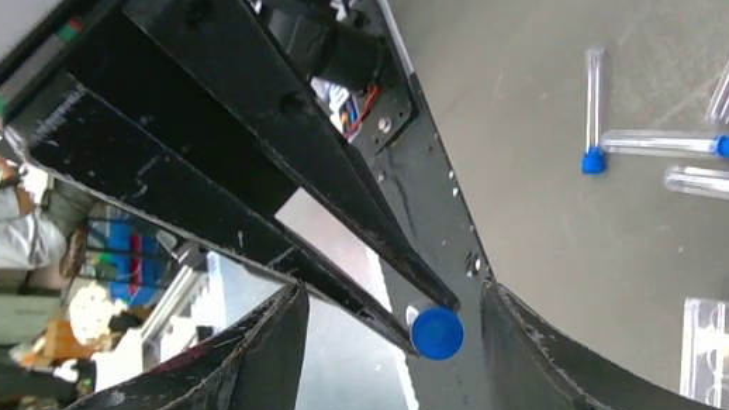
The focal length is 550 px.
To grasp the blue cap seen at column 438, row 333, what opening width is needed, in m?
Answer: Around 0.013 meters
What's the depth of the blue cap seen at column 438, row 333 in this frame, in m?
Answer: Around 0.136 meters
